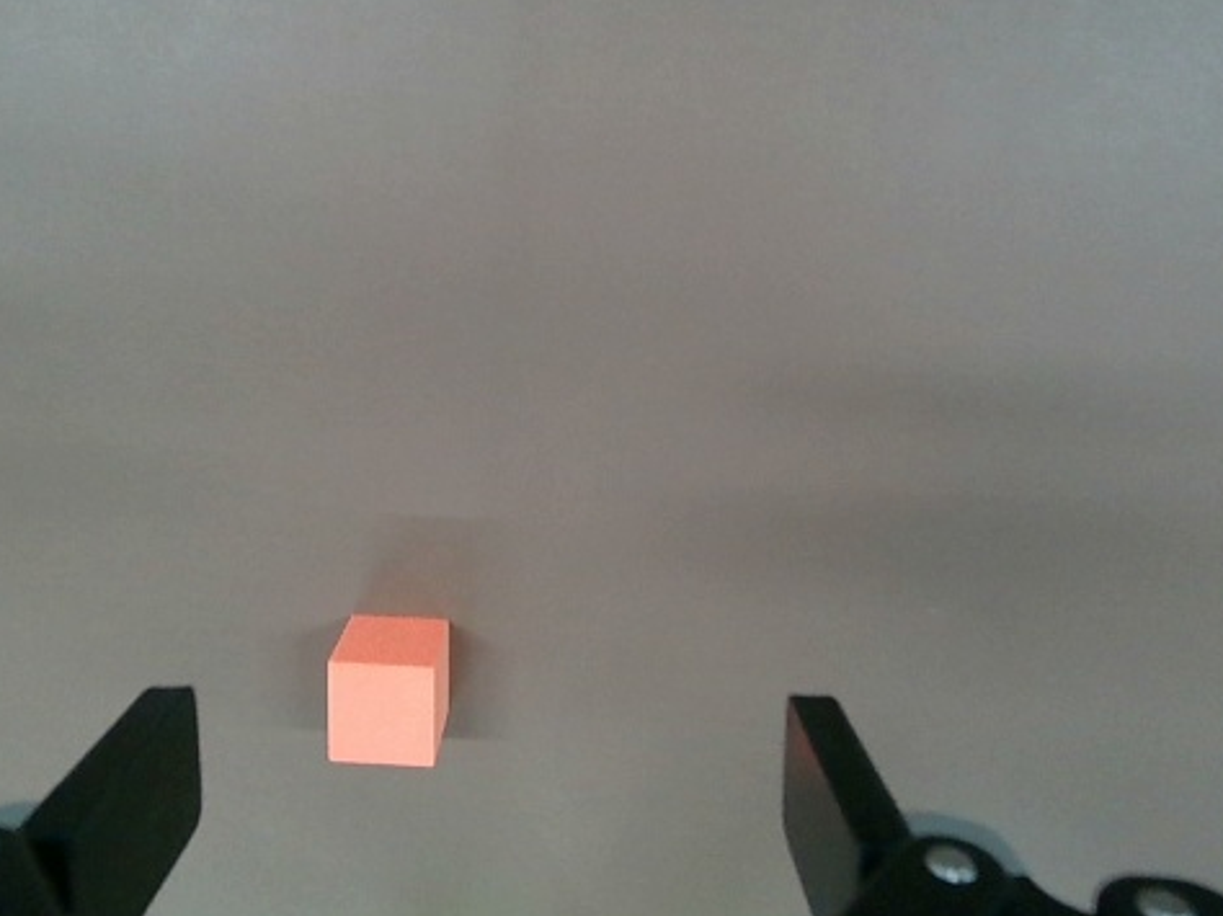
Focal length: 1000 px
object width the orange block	6.7 cm
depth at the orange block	56.5 cm
